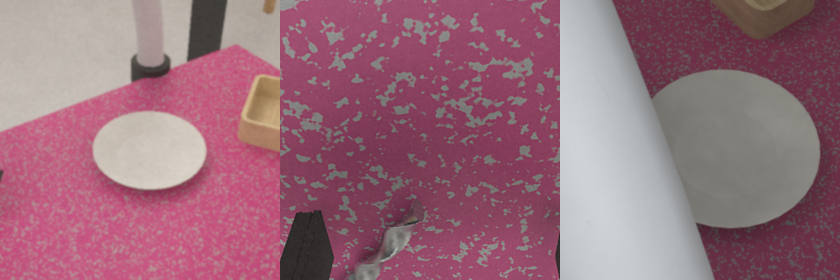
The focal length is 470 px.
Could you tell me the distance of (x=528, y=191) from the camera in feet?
0.478

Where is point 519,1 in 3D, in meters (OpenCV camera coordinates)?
(0.023, -0.032, 0.109)

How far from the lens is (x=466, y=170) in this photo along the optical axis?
0.141 m

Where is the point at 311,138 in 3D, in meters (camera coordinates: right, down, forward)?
(-0.031, 0.000, 0.137)

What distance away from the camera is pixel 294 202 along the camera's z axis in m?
0.153

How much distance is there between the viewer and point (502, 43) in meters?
0.116

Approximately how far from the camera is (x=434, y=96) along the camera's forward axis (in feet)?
0.413

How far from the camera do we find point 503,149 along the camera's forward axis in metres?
0.136

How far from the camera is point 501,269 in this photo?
0.170m

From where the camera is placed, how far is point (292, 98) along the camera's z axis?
0.128 metres

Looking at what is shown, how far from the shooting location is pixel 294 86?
0.414ft
